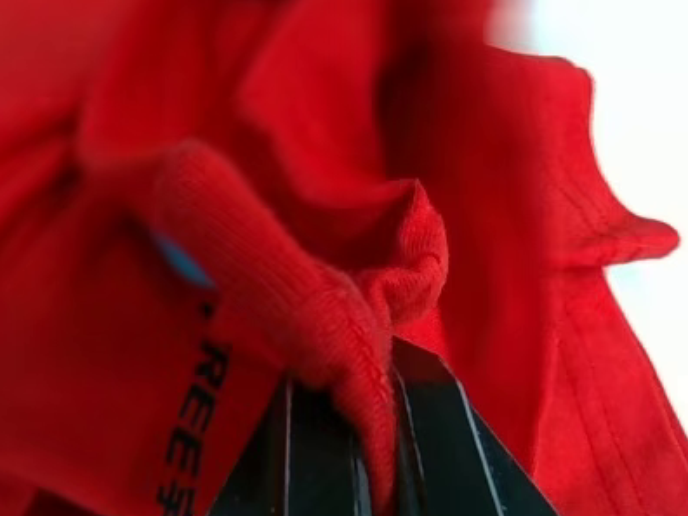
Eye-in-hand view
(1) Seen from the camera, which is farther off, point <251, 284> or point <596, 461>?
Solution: Point <596, 461>
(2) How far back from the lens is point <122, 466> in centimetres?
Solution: 11.2 centimetres
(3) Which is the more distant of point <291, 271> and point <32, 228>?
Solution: Point <32, 228>
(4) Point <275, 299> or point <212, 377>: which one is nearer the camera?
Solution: Point <275, 299>
